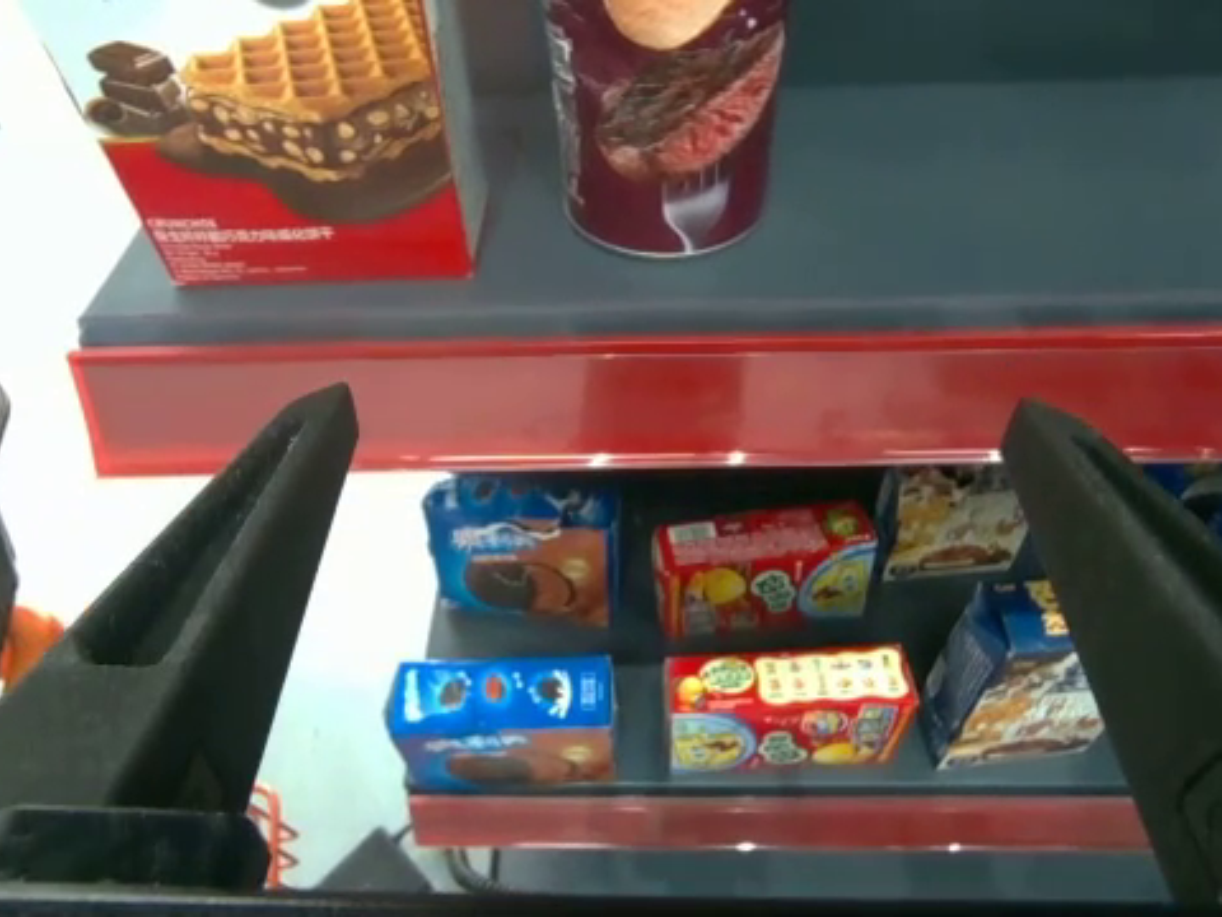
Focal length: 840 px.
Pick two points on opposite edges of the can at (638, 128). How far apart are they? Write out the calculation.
True span ≈ 6.0 cm
Endpoints: (558, 128), (772, 128)
Span in pixels = 772 − 558 = 214 px
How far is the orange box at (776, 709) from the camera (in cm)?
48.5
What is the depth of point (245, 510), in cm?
10.0
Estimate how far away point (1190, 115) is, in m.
0.30
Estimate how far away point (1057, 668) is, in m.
0.44
